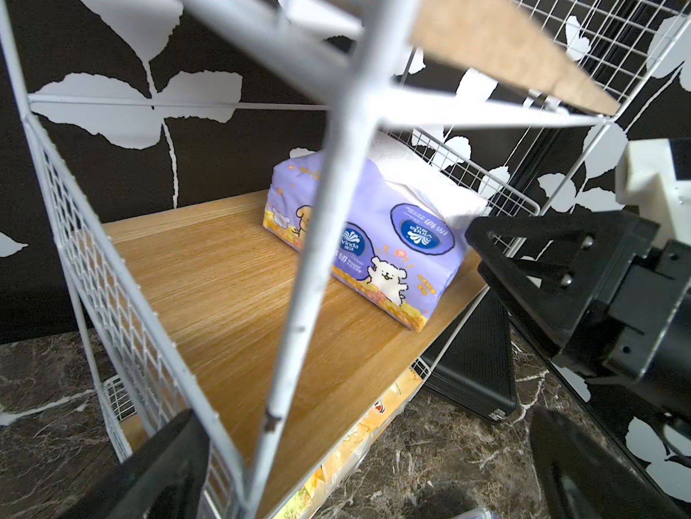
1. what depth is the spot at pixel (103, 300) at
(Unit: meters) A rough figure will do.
0.18 m
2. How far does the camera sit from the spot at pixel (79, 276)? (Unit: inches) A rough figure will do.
8 in
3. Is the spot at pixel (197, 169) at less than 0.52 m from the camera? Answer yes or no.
yes
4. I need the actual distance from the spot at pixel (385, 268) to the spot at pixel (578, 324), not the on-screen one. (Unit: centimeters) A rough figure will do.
11 cm
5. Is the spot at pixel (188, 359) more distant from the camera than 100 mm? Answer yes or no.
yes
